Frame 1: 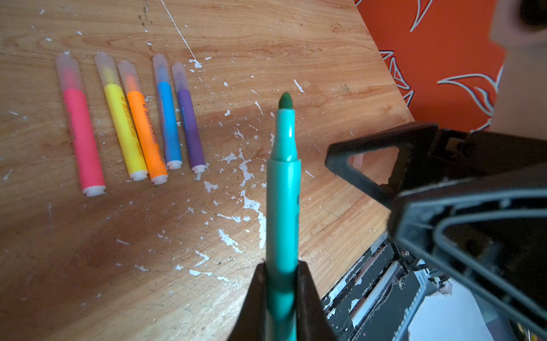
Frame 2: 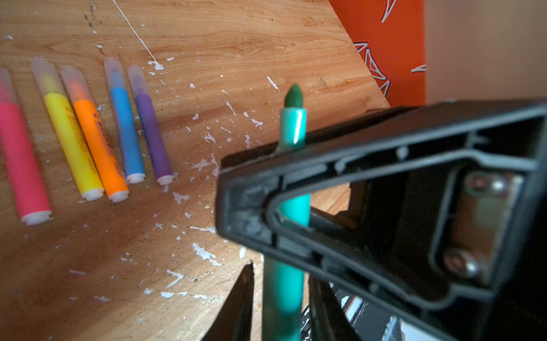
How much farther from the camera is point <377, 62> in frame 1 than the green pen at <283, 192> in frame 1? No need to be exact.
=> Around 47 centimetres.
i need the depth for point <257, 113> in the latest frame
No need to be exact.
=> Around 30 centimetres.
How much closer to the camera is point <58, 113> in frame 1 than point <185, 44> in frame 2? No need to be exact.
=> 9 centimetres.
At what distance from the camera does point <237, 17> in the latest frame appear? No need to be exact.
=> Around 35 centimetres.
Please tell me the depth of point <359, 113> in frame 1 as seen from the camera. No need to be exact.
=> Around 42 centimetres.
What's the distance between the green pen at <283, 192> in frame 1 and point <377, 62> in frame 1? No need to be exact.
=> Around 61 centimetres.
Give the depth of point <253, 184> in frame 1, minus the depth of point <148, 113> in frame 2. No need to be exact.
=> 5 centimetres.
